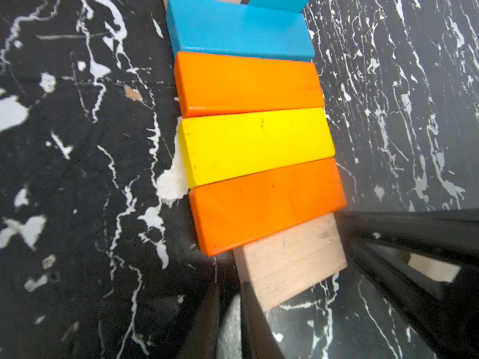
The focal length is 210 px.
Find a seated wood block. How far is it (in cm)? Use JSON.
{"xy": [230, 145], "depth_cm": 9.6}
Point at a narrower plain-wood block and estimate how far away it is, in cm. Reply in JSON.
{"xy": [291, 259], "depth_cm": 9.9}
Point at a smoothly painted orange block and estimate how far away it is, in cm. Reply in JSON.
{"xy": [242, 208], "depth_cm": 9.3}
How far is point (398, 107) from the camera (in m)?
0.186
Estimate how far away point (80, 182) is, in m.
0.086
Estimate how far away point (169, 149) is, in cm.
10.3
